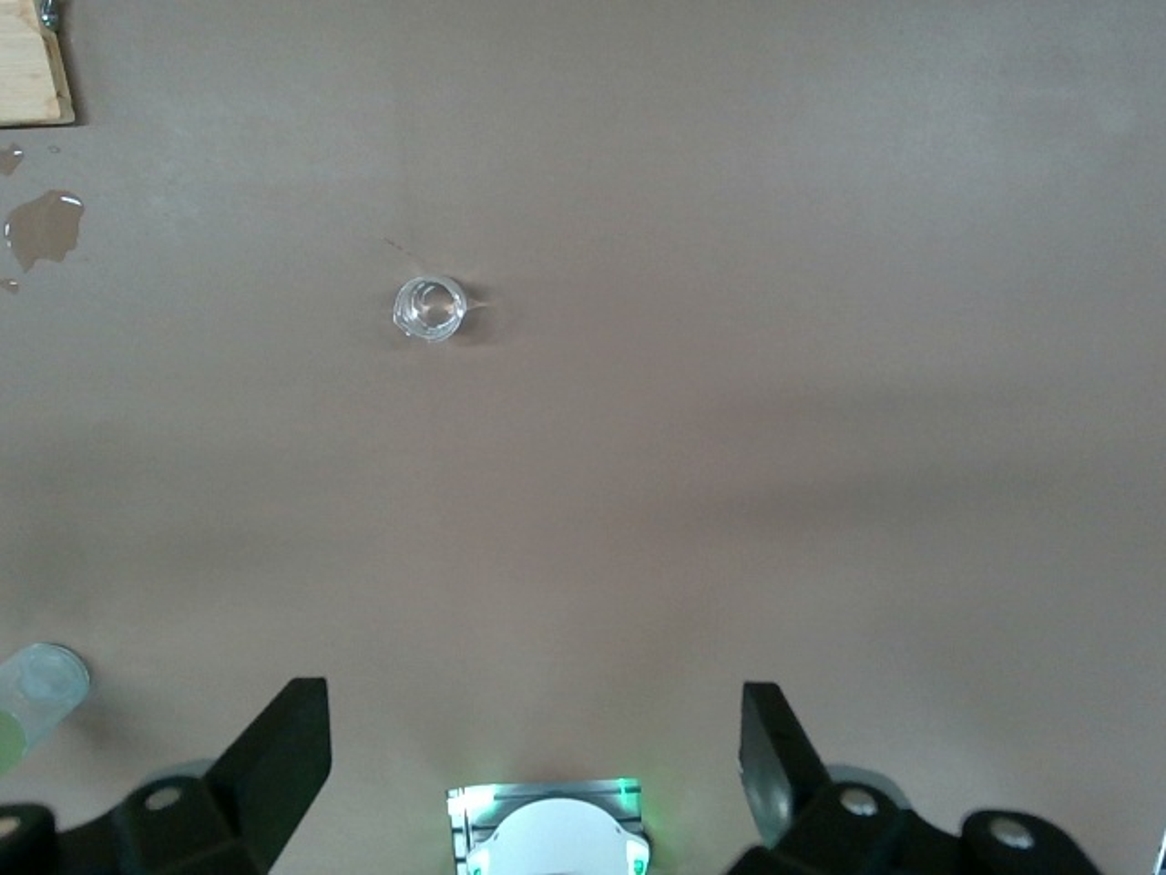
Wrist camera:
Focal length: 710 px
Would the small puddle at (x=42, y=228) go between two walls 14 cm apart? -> Yes
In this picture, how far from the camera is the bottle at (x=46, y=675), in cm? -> Roughly 63.0 cm.
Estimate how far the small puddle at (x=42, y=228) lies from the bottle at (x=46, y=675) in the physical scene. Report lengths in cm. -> I get 39.1 cm.
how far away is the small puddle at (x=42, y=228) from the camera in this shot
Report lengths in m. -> Roughly 0.551 m.
